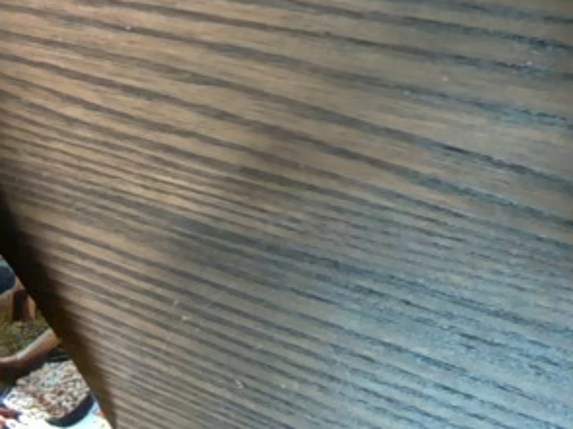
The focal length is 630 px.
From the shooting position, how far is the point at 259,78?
116 mm

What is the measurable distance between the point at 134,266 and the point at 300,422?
0.05 metres

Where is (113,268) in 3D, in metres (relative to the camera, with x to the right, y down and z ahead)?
(-0.040, 0.013, 0.149)

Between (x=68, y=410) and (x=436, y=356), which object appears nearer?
(x=436, y=356)

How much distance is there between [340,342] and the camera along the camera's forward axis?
0.416ft

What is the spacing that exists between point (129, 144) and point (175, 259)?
1.05 inches

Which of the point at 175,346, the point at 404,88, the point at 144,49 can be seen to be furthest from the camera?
the point at 175,346

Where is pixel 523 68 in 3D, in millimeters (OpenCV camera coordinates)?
(37, -22, 95)

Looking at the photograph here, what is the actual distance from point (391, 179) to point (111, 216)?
67 mm

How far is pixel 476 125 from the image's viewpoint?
101 millimetres

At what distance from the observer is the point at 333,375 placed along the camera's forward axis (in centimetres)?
13.0

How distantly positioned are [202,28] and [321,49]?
0.03 metres

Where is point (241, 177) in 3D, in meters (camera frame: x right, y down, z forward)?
(-0.009, -0.007, 0.125)

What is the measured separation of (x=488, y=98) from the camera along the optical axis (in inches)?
3.88

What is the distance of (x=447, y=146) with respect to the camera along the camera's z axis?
10.4cm

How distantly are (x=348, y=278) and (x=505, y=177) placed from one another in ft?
0.12

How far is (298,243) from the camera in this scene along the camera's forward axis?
0.406ft

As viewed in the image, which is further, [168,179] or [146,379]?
[146,379]

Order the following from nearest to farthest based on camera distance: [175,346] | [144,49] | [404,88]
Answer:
1. [404,88]
2. [144,49]
3. [175,346]

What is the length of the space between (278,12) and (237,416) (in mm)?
90

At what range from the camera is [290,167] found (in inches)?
4.69

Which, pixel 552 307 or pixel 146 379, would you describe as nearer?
pixel 552 307

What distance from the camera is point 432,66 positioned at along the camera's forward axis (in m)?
0.10
